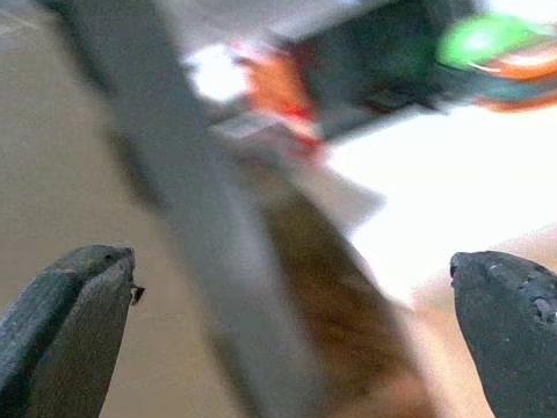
- farther of pixel x=262, y=77 and pixel x=84, y=323: Pixel x=262, y=77.
- less depth (pixel x=552, y=345 vs pixel x=318, y=109): Pixel x=552, y=345.
- lens-to-pixel x=533, y=326 distance: 2.9 inches.
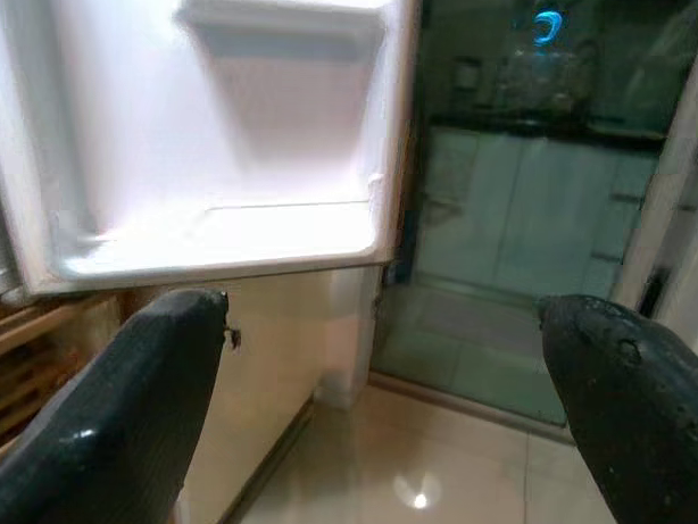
- farther of pixel x=93, y=105 and pixel x=662, y=44: Pixel x=662, y=44.
- less depth (pixel x=268, y=496 vs pixel x=159, y=206): Pixel x=159, y=206.
- lens-to-pixel x=36, y=132 distance: 15.3 inches.
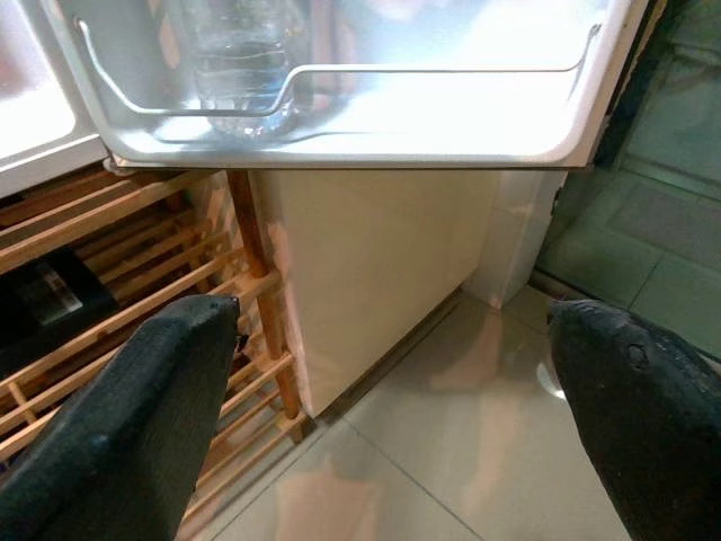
- farther of pixel x=269, y=449 and pixel x=269, y=58: Pixel x=269, y=449.
- less depth (pixel x=641, y=400 vs pixel x=656, y=151): Pixel x=641, y=400.
- lens-to-pixel x=30, y=65 distance: 15.7 inches.
